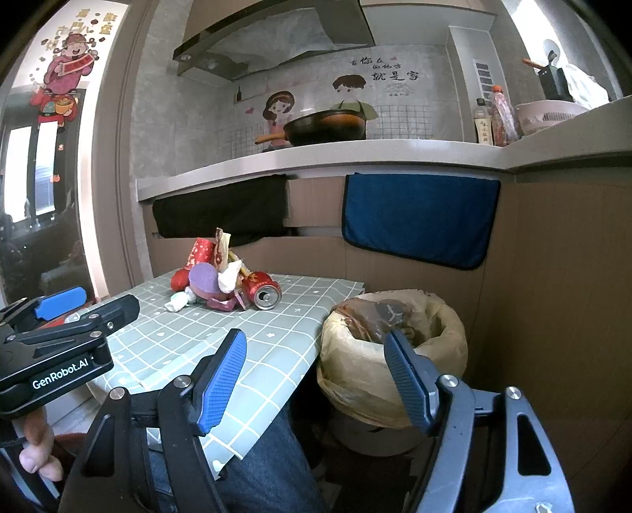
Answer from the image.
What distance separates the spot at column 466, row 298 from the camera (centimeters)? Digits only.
52.9

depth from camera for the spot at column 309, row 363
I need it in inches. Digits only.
13.8

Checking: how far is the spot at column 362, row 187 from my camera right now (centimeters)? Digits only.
54.9

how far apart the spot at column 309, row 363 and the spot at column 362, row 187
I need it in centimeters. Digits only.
40.8

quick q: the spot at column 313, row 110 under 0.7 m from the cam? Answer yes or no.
no

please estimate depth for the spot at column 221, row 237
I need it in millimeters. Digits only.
499

